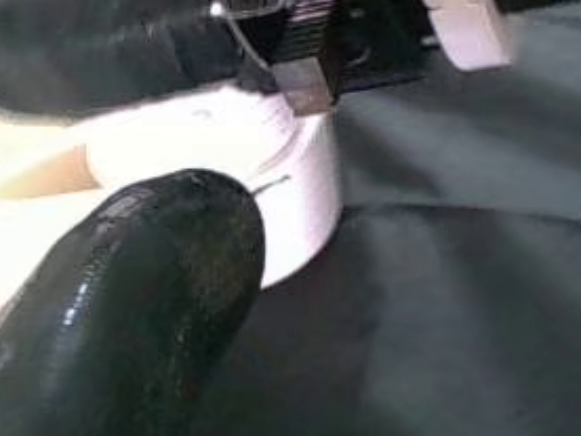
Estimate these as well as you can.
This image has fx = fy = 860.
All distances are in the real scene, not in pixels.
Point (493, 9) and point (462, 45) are 0.7 centimetres apart.
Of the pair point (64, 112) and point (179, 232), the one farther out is point (64, 112).
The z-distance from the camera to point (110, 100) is 15.4 centimetres.
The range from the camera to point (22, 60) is 15.4 centimetres.
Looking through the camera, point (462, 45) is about 12.9 centimetres away.
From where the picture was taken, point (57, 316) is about 6.9 centimetres away.
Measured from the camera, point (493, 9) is 12.6 centimetres away.
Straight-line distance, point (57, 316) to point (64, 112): 9.8 centimetres.
